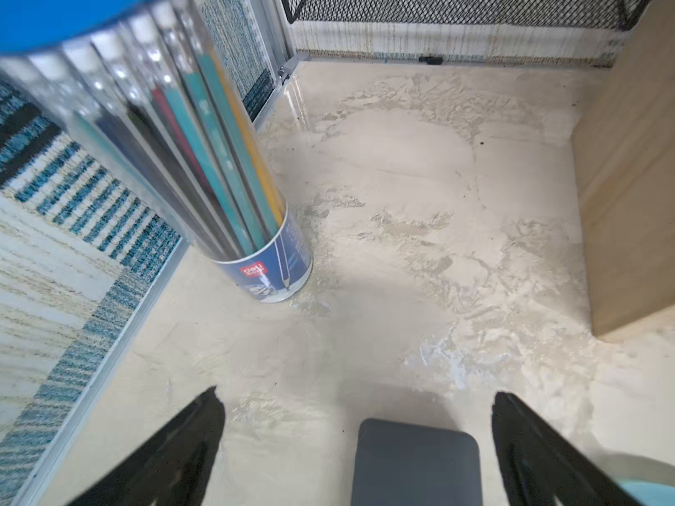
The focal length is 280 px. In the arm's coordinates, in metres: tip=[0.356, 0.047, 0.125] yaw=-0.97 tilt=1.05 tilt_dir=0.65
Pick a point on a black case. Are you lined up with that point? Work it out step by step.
Black case: pixel (414, 464)
Going straight down, the gripper lands at: (375, 424)
Gap right in the picture ~ 0.022 m
Gap up in the picture ~ -0.020 m
Picture right, in the arm's axes = (cos(yaw), sin(yaw)) = (cos(-0.97), sin(-0.97)) = (0.565, -0.825)
Picture up, in the arm's axes = (-sin(yaw), cos(yaw)) = (0.825, 0.565)
Move = gap right * picture right + gap up * picture up = 0.022 * (0.565, -0.825) + (-0.020) * (0.825, 0.565) = (-0.004, -0.029) m
Goal = tip + move = (0.356, 0.047) + (-0.004, -0.029) = (0.352, 0.018) m
Length of the move = sqrt((-0.004)**2 + (-0.029)**2) = 0.029 m
Lined up (within 0.02 m)? 0.029 >= 0.02, so no
